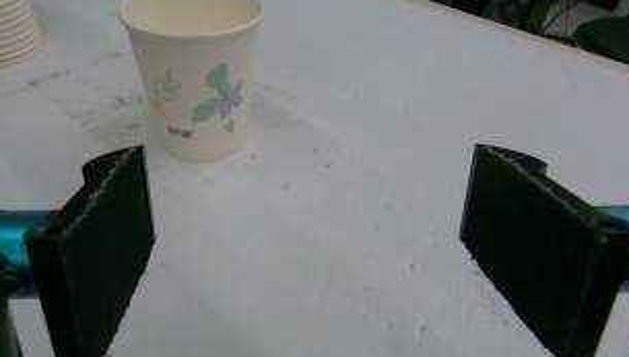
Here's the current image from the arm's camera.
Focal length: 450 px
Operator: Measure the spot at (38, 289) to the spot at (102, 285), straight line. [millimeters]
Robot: 13 mm
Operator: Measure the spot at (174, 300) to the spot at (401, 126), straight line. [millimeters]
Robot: 188 mm
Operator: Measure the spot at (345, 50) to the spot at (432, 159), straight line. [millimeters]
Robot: 152 mm
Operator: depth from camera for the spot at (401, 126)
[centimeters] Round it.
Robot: 31 cm
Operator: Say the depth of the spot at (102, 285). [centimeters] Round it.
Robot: 8 cm
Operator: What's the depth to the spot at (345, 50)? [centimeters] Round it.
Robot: 39 cm
